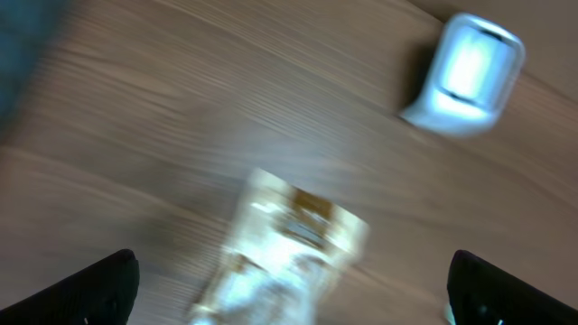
Input: What's the depth to the spot at <333, 262>? (Unit: cm) Digits only.
Output: 35.5
Input: Could you estimate how much farther the spot at <526, 222> is from the camera than the spot at <111, 146>? (Unit: cm) Digits only.
Output: 14.3
Input: From the camera, how far is the spot at <510, 170>? (Unit: cm) Digits only.
Output: 45.3
